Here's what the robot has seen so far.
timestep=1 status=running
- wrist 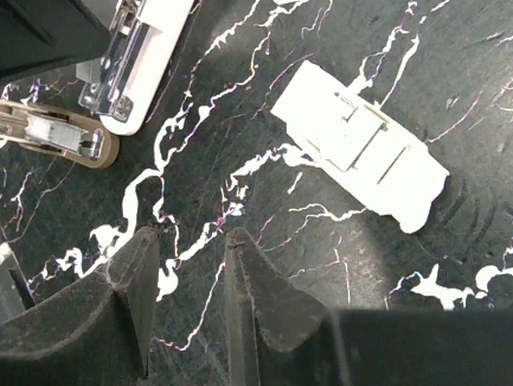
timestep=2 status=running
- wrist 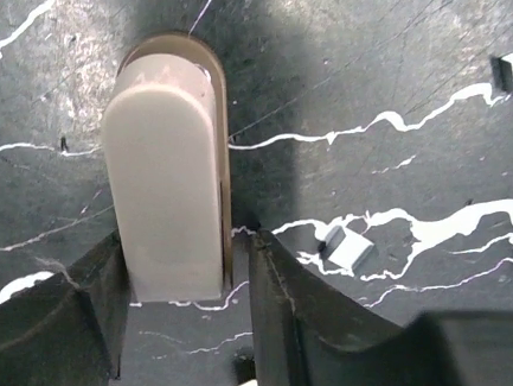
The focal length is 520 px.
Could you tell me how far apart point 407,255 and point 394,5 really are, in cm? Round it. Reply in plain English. The distance is about 7 cm.
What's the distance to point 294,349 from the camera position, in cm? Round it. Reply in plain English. I'd estimate 8 cm.
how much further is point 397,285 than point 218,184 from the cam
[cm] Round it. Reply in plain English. 6 cm farther.
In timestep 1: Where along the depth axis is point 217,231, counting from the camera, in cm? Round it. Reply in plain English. 26 cm.
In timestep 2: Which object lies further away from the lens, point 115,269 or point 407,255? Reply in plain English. I think point 407,255.
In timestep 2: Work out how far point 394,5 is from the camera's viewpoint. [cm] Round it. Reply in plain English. I'd say 13 cm.
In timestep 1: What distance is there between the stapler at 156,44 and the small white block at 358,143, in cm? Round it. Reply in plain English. ~12 cm
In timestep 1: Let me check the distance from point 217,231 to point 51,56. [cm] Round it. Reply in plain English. It comes to 11 cm.
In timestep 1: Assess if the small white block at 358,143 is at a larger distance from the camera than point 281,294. Yes
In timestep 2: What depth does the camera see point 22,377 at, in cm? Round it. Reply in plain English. 7 cm from the camera.
